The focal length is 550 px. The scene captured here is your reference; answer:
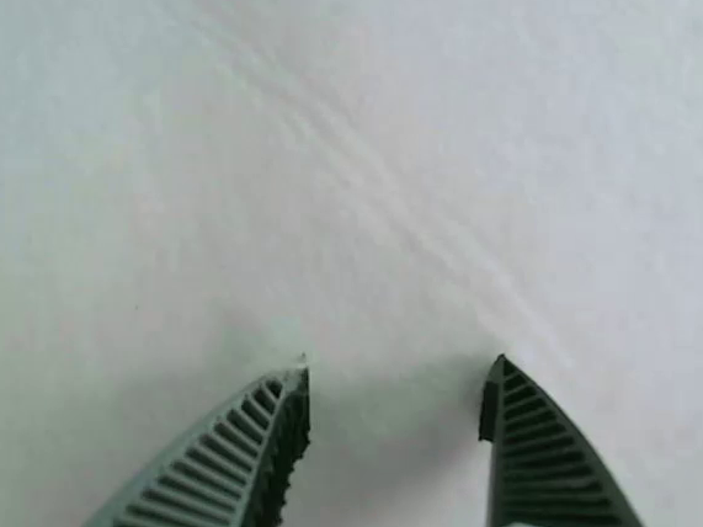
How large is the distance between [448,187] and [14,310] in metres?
0.113

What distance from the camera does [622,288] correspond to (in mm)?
130

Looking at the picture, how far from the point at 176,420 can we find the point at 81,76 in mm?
90

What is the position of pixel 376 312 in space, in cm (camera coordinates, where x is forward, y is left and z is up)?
(13.4, -0.6, -1.2)

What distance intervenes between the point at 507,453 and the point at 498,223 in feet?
0.188

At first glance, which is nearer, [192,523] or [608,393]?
[192,523]

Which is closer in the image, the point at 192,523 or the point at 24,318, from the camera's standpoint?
the point at 192,523

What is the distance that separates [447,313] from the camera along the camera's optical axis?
0.133m

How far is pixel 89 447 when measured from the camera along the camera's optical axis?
0.454ft

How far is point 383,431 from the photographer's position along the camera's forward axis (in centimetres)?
13.4

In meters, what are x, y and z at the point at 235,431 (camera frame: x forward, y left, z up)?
(0.100, 0.021, -0.031)

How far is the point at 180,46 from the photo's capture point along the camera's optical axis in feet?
0.463

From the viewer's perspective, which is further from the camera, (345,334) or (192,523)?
(345,334)

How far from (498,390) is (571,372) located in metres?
0.028

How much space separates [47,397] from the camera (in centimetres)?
13.9

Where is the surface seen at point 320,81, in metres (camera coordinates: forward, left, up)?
(0.138, 0.008, 0.044)

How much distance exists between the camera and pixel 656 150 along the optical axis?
0.132 m

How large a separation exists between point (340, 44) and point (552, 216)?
6.6 cm

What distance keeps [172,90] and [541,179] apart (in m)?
0.093

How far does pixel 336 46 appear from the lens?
138mm

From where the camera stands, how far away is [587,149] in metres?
0.133
